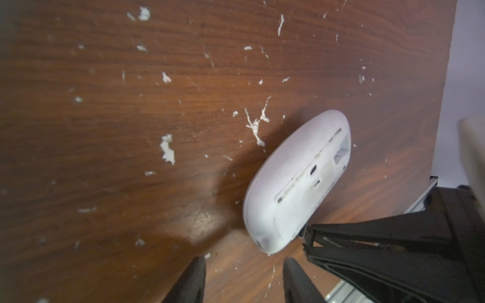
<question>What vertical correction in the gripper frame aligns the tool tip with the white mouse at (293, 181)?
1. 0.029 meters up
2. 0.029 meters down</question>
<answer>1</answer>
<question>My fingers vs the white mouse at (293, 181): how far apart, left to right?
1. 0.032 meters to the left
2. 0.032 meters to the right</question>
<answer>2</answer>
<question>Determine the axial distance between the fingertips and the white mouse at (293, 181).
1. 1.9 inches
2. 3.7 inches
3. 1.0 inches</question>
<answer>3</answer>
